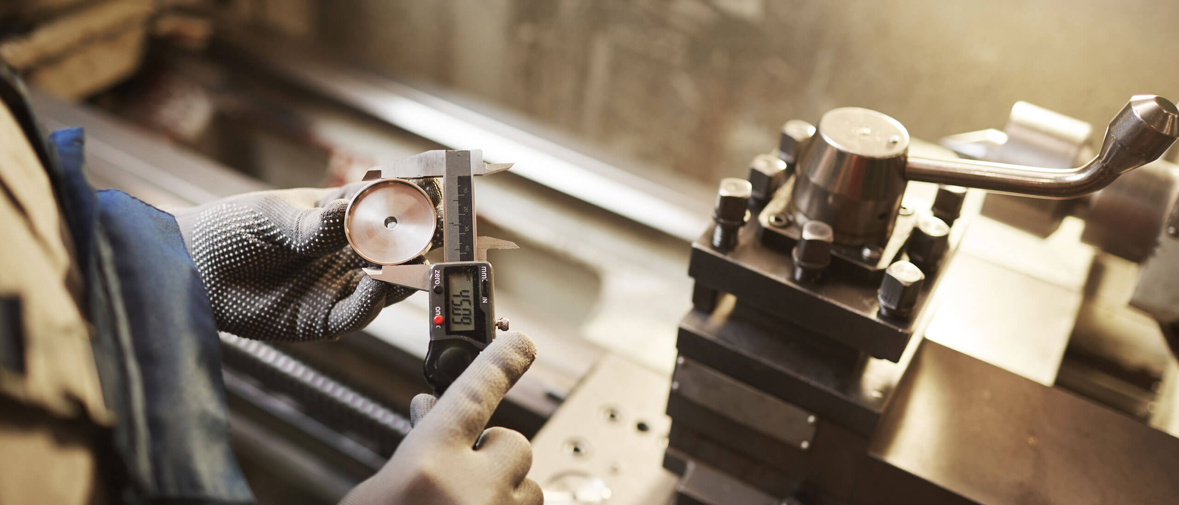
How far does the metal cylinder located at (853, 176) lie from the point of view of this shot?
52.6 centimetres

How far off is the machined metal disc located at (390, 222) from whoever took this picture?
50.3 centimetres

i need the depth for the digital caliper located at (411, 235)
50.3 centimetres

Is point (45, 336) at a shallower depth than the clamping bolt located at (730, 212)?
yes

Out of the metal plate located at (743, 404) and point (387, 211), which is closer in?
point (387, 211)

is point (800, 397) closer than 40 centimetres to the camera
no

